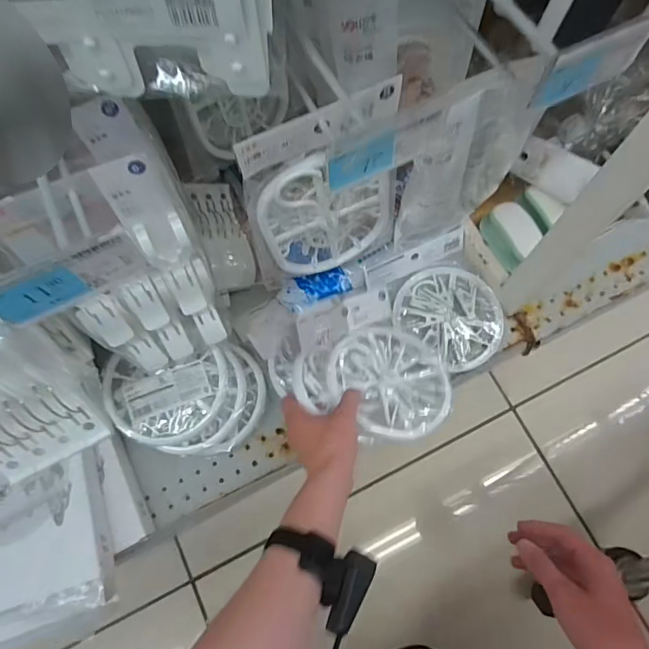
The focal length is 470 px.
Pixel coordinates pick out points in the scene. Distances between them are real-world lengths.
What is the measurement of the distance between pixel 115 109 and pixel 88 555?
0.506m

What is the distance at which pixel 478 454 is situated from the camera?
2.636 ft

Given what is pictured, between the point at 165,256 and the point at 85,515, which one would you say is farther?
the point at 85,515

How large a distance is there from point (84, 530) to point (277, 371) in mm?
309

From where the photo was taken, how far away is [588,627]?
1.258ft

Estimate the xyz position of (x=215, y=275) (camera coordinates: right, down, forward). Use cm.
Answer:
(-15.6, -7.0, 67.3)

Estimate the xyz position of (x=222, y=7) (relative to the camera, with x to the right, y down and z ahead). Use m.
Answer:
(-0.057, -0.180, 0.266)

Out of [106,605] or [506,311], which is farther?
[506,311]

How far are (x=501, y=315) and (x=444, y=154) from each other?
35.1 cm

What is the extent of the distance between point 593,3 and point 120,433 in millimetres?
706

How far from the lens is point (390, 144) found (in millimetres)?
277

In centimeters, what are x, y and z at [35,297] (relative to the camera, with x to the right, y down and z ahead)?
(-15.5, -1.5, 25.3)

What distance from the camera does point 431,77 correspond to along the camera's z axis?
20.66 inches

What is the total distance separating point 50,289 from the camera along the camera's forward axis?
0.837ft

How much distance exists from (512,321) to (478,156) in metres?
0.320

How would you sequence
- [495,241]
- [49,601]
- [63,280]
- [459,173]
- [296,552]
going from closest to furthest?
[63,280] < [296,552] < [459,173] < [49,601] < [495,241]

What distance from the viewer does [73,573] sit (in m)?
0.562

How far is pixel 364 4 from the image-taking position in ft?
1.453

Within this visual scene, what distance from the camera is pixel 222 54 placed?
294 millimetres

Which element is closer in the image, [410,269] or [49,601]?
[49,601]

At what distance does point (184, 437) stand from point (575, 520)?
631mm

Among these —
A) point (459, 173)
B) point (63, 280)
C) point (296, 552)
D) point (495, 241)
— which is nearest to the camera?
point (63, 280)

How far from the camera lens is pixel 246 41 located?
0.287m
